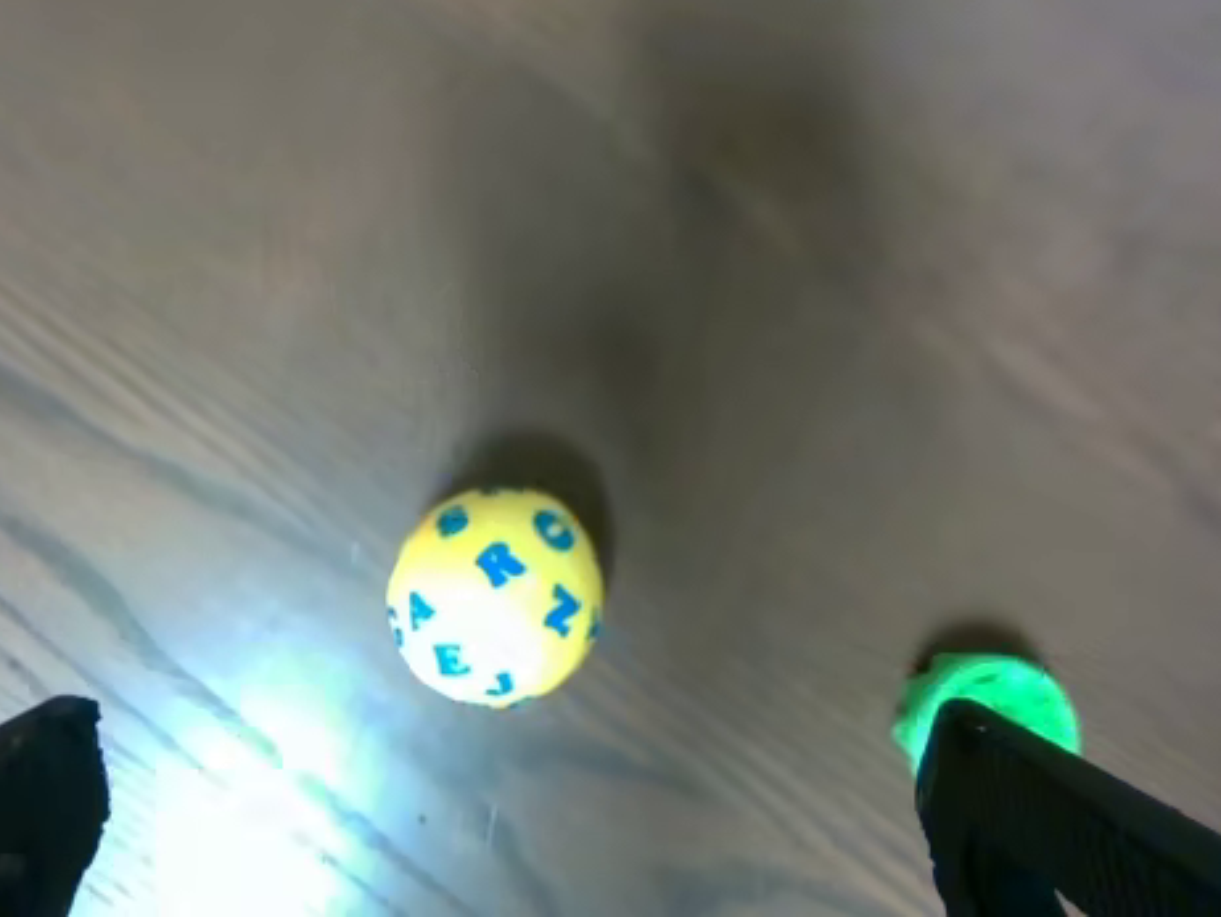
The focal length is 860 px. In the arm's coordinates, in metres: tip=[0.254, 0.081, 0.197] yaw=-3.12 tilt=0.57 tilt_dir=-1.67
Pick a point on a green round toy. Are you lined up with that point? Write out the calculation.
Green round toy: pixel (1008, 683)
Spot straight below the gripper: (456, 621)
Gap right in the picture ≈ 0.186 m
Gap up in the picture ≈ -0.024 m
Picture right, in the arm's axes = (cos(yaw), sin(yaw)) = (cos(-3.12), sin(-3.12)) = (-1.000, -0.022)
Picture up, in the arm's axes = (-sin(yaw), cos(yaw)) = (0.022, -1.000)
Move = gap right · picture right + gap up · picture up = 0.186 · (-1.000, -0.022) + (-0.024) · (0.022, -1.000) = (-0.187, 0.020) m
Goal = tip + move = (0.254, 0.081) + (-0.187, 0.020) = (0.067, 0.101) m
Length of the move = √((-0.187)² + 0.020²) = 0.188 m
Lined up (within 0.02 m)? 0.188 ≥ 0.02, so no
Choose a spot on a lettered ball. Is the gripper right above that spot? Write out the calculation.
Lettered ball: pixel (498, 587)
Spot straight below the gripper: (456, 621)
Gap right in the picture ≈ 0.011 m
Gap up in the picture ≈ 0.009 m
Picture right, in the arm's axes = (cos(yaw), sin(yaw)) = (cos(-3.12), sin(-3.12)) = (-1.000, -0.022)
Picture up, in the arm's axes = (-sin(yaw), cos(yaw)) = (0.022, -1.000)
Move = gap right · picture right + gap up · picture up = 0.011 · (-1.000, -0.022) + 0.009 · (0.022, -1.000) = (-0.011, -0.009) m
Goal = tip + move = (0.254, 0.081) + (-0.011, -0.009) = (0.243, 0.072) m
Length of the move = √((-0.011)² + (-0.009)²) = 0.014 m
Lined up (within 0.02 m)? 0.014 < 0.02, so yes
